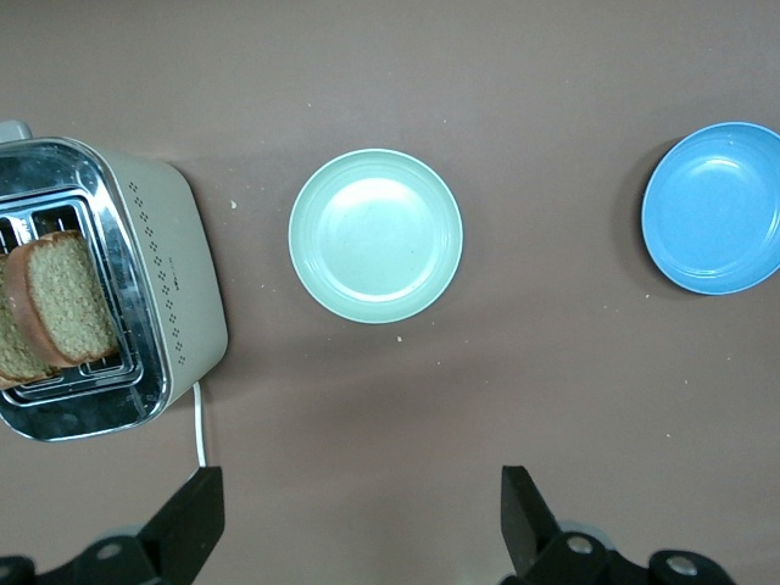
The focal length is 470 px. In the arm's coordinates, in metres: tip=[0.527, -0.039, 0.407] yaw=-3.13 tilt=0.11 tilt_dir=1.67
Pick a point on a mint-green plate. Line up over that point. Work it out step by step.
Mint-green plate: at (374, 219)
Where the gripper would land: (381, 283)
Error right in the picture ≈ -0.006 m
Error up in the picture ≈ 0.076 m
Picture right, in the arm's axes = (cos(yaw), sin(yaw)) = (cos(-3.13), sin(-3.13)) = (-1.000, -0.012)
Picture up, in the arm's axes = (-sin(yaw), cos(yaw)) = (0.012, -1.000)
Move = error right × picture right + error up × picture up = -0.006 × (-1.000, -0.012) + 0.076 × (0.012, -1.000) = (0.007, -0.076) m
Target = tip + move = (0.527, -0.039) + (0.007, -0.076) = (0.534, -0.115) m
Distance to move = √(0.007² + (-0.076)²) = 0.076 m
Lined up to begin with (within 0.02 m)? 0.076 ≥ 0.02, so no
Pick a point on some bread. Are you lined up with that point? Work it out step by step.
Bread: at (57, 305)
Where the gripper would land: (381, 283)
Error right in the picture ≈ -0.247 m
Error up in the picture ≈ 0.023 m, after correcting for the viewing angle (in raw pixels, the point is below the landing spot)
Picture right, in the arm's axes = (cos(yaw), sin(yaw)) = (cos(-3.13), sin(-3.13)) = (-1.000, -0.012)
Picture up, in the arm's axes = (-sin(yaw), cos(yaw)) = (0.012, -1.000)
Move = error right × picture right + error up × picture up = -0.247 × (-1.000, -0.012) + 0.023 × (0.012, -1.000) = (0.247, -0.020) m
Target = tip + move = (0.527, -0.039) + (0.247, -0.020) = (0.774, -0.059) m
Distance to move = √(0.247² + (-0.020)²) = 0.248 m
Lined up (within 0.02 m)? 0.248 ≥ 0.02, so no
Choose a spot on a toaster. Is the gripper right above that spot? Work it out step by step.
Toaster: at (131, 204)
Where the gripper would land: (381, 283)
Error right in the picture ≈ -0.207 m
Error up in the picture ≈ 0.099 m
Picture right, in the arm's axes = (cos(yaw), sin(yaw)) = (cos(-3.13), sin(-3.13)) = (-1.000, -0.012)
Picture up, in the arm's axes = (-sin(yaw), cos(yaw)) = (0.012, -1.000)
Move = error right × picture right + error up × picture up = -0.207 × (-1.000, -0.012) + 0.099 × (0.012, -1.000) = (0.208, -0.097) m
Target = tip + move = (0.527, -0.039) + (0.208, -0.097) = (0.735, -0.136) m
Distance to move = √(0.208² + (-0.097)²) = 0.230 m
Lined up (within 0.02 m)? 0.230 ≥ 0.02, so no
